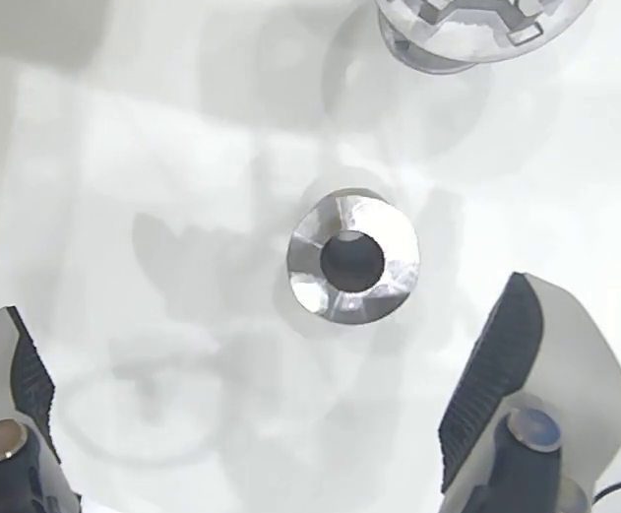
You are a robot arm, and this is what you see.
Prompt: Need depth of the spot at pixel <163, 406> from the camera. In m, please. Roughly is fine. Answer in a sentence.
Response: From the viewpoint of this photo, the spot at pixel <163, 406> is 0.20 meters away.

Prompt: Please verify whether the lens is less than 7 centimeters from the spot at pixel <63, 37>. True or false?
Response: False

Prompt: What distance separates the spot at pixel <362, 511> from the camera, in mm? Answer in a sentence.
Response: The range from the camera to the spot at pixel <362, 511> is 203 millimeters.

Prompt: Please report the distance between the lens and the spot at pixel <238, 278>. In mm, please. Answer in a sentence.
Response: The distance between the lens and the spot at pixel <238, 278> is 187 millimeters.

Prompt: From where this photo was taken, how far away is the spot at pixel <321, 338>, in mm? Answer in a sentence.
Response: The spot at pixel <321, 338> appears at a camera distance of 189 millimeters.

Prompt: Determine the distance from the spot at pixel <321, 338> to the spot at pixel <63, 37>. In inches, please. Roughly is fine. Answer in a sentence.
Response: The vector from the spot at pixel <321, 338> to the spot at pixel <63, 37> has a length of 6 inches.

